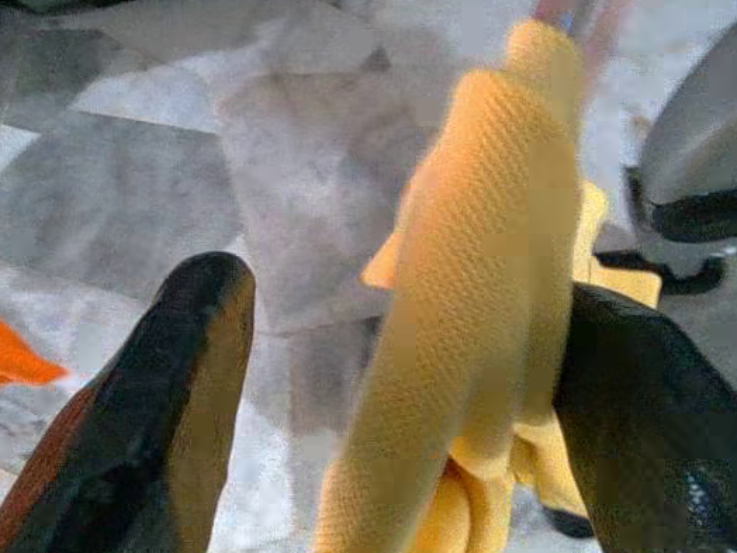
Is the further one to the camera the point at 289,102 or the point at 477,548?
the point at 289,102

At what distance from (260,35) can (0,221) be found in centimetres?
58.2

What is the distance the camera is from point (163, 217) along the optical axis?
3.083ft

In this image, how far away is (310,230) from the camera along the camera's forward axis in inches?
34.87

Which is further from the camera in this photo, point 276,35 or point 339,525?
point 276,35

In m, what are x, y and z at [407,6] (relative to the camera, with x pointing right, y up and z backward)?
(0.067, 0.476, -0.976)

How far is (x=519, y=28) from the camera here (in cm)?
8.8

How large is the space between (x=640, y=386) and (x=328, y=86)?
956 millimetres

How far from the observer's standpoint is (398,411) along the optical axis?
0.238 ft

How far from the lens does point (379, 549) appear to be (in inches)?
3.01

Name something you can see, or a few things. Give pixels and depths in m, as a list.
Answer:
- yellow cloth [474, 313]: 0.071 m

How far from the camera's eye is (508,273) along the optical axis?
0.07m

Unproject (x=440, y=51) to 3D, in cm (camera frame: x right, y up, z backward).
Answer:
(12.1, 37.9, -93.9)

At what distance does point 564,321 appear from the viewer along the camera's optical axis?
8.5 centimetres

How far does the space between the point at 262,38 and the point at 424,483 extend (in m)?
1.06

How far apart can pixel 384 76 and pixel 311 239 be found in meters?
0.31

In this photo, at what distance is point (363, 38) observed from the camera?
0.97 meters
